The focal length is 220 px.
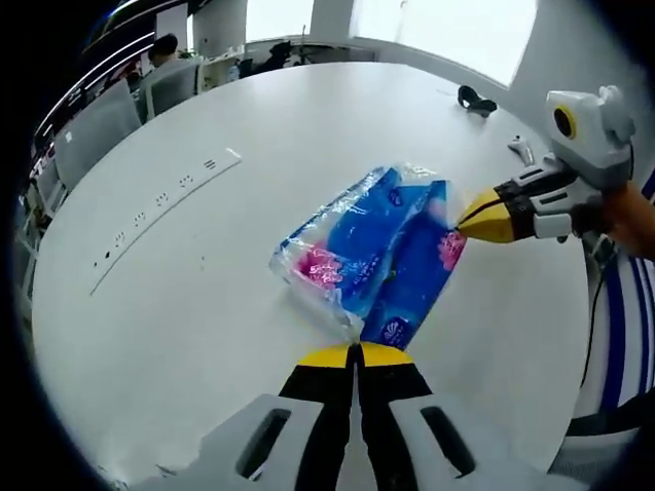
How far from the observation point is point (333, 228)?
0.490 feet

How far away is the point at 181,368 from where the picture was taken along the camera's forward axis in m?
0.123

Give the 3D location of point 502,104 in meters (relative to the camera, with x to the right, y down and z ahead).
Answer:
(1.406, -1.214, 1.068)

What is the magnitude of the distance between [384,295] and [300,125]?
1.030ft

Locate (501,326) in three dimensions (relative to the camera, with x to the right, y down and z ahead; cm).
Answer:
(16.2, 7.6, 14.6)

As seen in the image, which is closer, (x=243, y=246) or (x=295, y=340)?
(x=295, y=340)

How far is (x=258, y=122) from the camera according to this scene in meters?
0.335

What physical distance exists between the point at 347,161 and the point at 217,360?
257 mm

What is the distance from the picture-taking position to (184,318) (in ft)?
0.481

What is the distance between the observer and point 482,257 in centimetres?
18.9

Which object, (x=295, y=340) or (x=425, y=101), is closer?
(x=295, y=340)

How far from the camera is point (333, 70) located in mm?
659

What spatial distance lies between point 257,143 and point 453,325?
33.5 centimetres

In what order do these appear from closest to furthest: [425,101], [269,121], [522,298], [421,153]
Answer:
[522,298], [421,153], [269,121], [425,101]

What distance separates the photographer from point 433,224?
0.507 ft

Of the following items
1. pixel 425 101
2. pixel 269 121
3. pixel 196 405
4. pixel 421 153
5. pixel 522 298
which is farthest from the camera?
pixel 425 101

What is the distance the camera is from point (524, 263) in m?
0.185

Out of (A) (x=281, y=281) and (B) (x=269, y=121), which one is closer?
(A) (x=281, y=281)

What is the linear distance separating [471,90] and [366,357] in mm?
918

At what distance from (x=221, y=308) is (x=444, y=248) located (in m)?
0.184

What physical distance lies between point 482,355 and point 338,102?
1.653ft

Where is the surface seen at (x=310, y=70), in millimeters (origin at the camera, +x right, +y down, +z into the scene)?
(-88, -688, 650)

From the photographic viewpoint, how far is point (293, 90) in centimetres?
45.6
